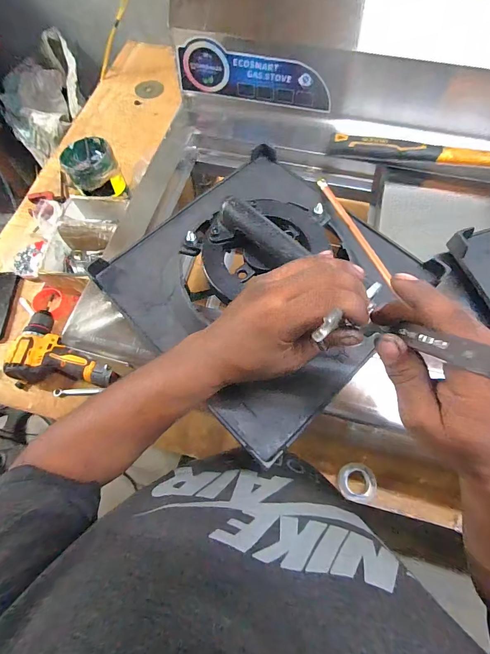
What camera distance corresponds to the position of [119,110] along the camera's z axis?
97.5 cm

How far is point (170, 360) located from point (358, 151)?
0.400 m

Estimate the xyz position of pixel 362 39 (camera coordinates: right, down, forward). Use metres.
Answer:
(0.159, -0.389, 0.446)

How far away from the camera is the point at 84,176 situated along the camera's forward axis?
725 mm

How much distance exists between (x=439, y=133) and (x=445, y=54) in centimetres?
10.9

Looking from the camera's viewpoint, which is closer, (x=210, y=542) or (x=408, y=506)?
(x=210, y=542)

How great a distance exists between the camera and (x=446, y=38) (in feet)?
1.433

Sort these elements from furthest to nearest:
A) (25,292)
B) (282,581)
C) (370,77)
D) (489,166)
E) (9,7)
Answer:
(9,7) > (25,292) > (370,77) > (489,166) > (282,581)

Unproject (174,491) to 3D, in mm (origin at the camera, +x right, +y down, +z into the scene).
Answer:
(-64, 151, 301)

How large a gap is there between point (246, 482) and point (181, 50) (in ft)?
1.907

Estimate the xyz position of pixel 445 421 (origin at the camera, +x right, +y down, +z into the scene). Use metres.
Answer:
(0.119, 0.056, 0.196)

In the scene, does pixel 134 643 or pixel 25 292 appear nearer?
pixel 134 643

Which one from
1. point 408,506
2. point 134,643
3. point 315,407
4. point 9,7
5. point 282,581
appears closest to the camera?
point 134,643

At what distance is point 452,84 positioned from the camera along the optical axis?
466 mm

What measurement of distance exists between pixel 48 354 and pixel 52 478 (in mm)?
396

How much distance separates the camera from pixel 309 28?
1.428 ft

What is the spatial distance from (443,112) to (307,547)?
609 millimetres

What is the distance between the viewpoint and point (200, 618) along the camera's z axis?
0.183 m

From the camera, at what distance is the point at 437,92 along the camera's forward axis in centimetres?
47.8

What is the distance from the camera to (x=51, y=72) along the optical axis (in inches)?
46.31

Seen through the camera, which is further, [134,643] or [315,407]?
[315,407]

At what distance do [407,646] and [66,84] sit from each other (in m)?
1.597

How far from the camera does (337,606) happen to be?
0.666 feet
